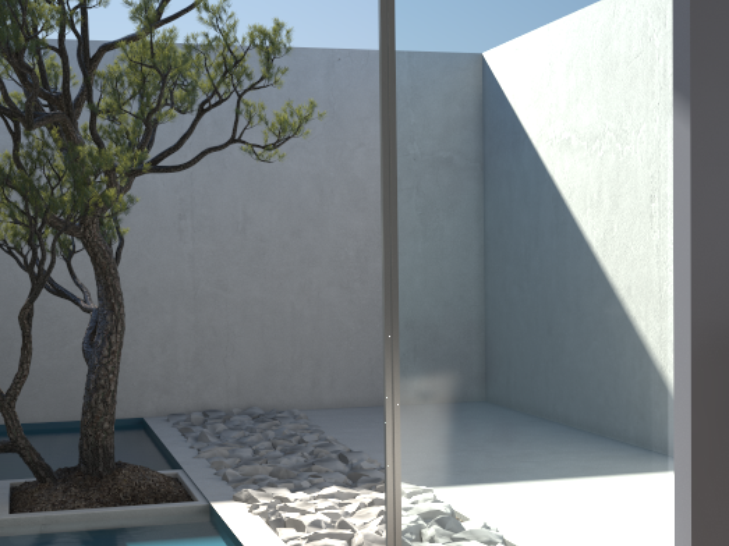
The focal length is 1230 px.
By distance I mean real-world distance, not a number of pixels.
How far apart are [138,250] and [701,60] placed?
6091mm

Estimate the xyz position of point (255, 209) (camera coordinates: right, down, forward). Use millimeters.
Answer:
(-817, -476, 9296)

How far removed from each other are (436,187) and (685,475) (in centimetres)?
113

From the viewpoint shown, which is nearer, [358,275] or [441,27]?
[441,27]

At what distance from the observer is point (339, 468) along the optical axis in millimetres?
6676

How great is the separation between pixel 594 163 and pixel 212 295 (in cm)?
589

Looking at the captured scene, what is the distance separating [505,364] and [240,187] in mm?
5928

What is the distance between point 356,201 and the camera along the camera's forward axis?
950 centimetres

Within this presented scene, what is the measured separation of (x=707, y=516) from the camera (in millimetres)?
3607

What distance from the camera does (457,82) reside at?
3508mm

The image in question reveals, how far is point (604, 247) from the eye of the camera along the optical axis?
3634 millimetres

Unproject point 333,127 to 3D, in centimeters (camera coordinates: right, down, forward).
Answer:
(-23, -111, 945)

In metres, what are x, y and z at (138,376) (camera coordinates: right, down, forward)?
(-1.66, 0.77, 9.07)

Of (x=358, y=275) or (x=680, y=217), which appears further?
(x=358, y=275)

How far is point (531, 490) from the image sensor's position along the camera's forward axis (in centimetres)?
358

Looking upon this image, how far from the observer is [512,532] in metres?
3.57

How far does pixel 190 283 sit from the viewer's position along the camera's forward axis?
30.1ft

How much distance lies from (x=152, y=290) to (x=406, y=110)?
19.4 ft

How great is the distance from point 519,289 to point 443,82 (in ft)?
2.06

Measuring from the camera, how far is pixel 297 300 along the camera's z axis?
9.39 meters
